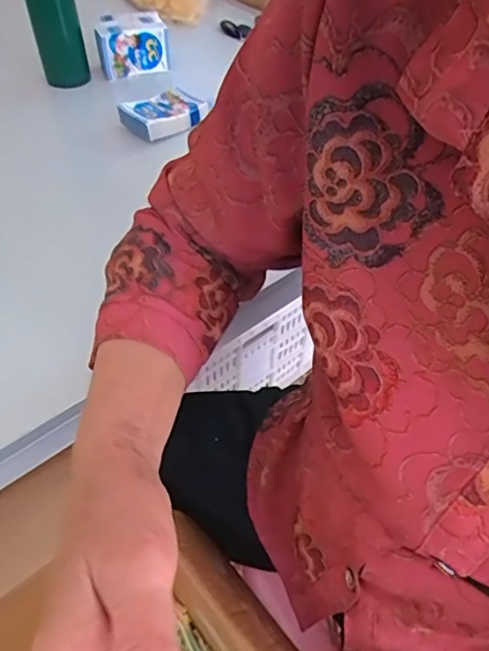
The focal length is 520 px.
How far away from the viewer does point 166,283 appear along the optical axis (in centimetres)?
33.5

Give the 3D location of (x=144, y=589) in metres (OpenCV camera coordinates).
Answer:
(-0.033, 0.089, 0.178)

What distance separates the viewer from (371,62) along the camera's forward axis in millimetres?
210

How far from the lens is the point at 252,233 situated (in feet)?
1.054

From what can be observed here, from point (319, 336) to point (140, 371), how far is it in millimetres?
100

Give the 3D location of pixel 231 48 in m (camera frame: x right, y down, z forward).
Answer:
(-0.027, -0.590, 1.091)

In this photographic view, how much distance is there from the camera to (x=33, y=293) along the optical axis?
135.3cm

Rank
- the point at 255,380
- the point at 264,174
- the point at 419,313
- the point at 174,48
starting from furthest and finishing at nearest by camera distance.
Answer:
1. the point at 255,380
2. the point at 174,48
3. the point at 264,174
4. the point at 419,313

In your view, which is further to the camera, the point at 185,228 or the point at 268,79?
the point at 185,228

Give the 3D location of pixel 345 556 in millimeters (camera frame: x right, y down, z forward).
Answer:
(68, 155, 347)

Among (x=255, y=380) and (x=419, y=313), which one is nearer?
(x=419, y=313)

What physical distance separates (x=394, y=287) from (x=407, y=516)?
0.125m

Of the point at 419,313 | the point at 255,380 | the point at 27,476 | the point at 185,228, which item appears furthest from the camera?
the point at 255,380

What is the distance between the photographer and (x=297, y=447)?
0.442 metres

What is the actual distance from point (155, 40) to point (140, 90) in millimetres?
93

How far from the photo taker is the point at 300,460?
1.432 feet

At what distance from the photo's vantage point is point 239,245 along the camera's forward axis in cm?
33.2

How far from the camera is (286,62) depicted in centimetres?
24.0

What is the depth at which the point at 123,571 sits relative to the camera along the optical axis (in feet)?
0.598

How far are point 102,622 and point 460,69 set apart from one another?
22.9cm

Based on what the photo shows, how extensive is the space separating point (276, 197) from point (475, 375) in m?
0.136

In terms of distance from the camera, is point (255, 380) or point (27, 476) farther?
point (255, 380)

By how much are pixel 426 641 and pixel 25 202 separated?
1038mm
